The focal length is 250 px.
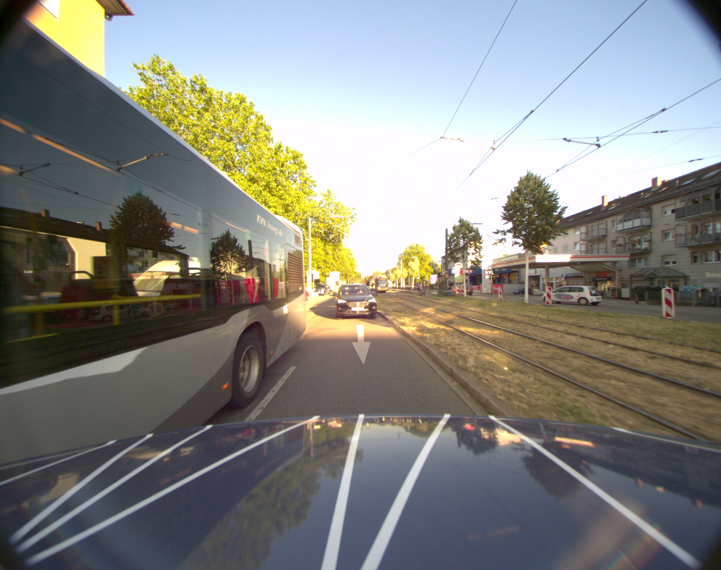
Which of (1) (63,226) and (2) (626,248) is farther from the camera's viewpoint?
(2) (626,248)

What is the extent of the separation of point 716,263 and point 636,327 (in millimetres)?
31477

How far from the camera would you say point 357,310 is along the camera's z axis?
37.2ft

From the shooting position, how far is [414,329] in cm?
895

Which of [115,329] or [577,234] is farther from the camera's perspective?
[577,234]

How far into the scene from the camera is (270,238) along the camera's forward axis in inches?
167

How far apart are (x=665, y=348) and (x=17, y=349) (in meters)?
10.9

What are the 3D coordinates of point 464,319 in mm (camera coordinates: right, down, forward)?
(4829, 1503, 11932)

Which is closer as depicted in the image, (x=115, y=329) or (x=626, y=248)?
(x=115, y=329)

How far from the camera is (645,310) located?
16.4 meters

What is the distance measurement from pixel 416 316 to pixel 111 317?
11.7m

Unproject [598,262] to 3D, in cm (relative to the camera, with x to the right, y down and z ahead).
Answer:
(3212, -339, 3434)

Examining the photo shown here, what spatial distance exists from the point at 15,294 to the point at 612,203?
59433mm

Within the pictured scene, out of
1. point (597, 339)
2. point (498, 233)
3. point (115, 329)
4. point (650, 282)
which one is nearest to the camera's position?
point (115, 329)

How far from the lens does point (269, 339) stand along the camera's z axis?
13.2ft

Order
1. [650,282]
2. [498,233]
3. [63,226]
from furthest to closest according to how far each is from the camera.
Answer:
[650,282] → [498,233] → [63,226]

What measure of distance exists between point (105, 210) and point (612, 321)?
577 inches

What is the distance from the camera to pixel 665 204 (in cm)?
2970

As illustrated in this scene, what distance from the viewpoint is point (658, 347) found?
6501 mm

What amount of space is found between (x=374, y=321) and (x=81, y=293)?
9538 mm

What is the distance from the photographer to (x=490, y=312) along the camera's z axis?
48.1ft

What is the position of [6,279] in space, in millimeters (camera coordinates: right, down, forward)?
(-3062, -71, 2183)

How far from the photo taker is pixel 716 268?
83.1ft
